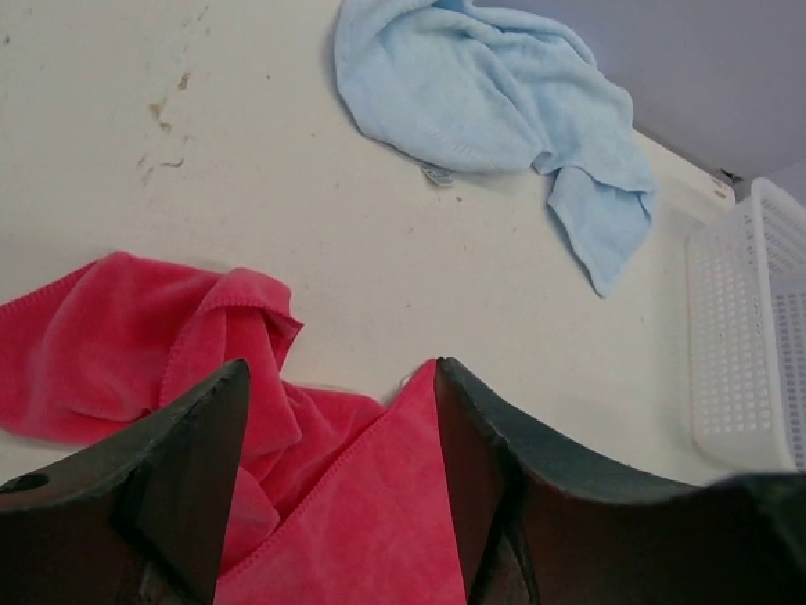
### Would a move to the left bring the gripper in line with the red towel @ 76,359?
yes

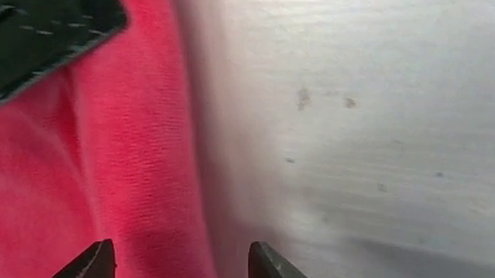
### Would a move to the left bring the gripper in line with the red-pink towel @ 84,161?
yes

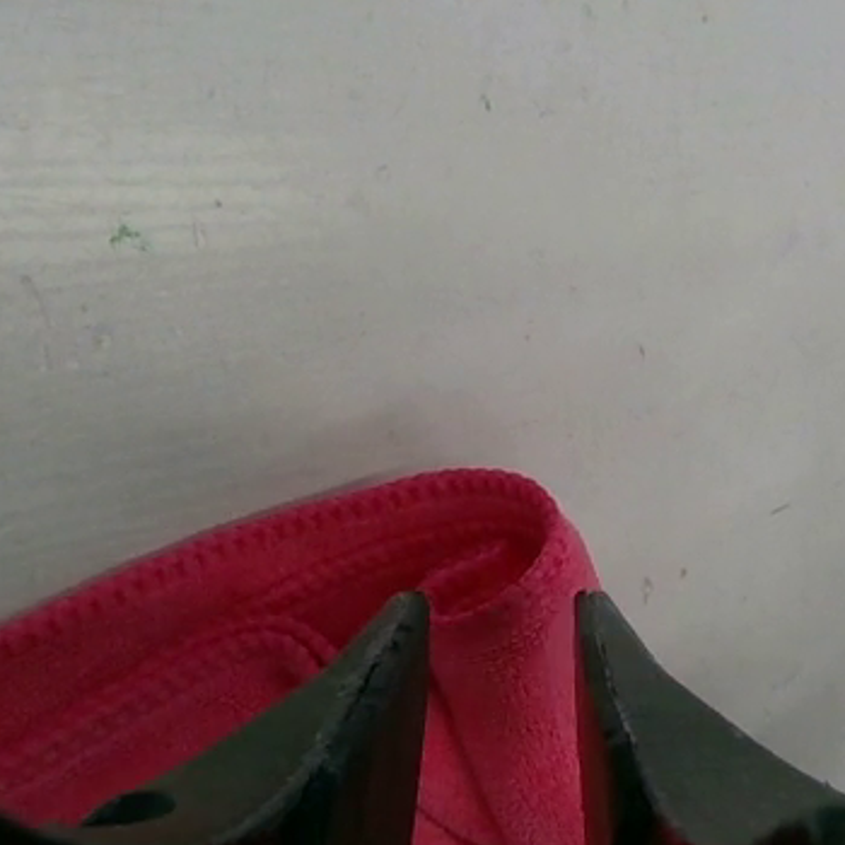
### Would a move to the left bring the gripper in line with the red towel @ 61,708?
yes

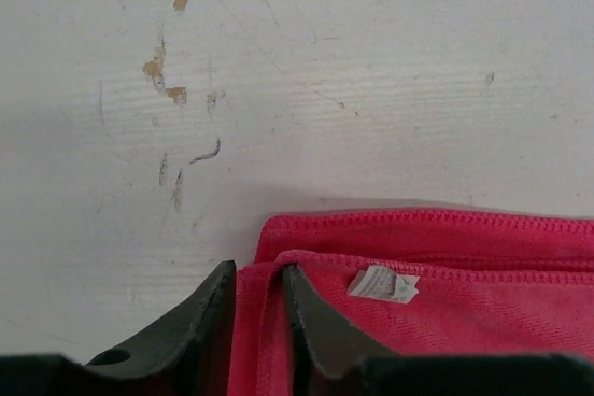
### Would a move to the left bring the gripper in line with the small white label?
no

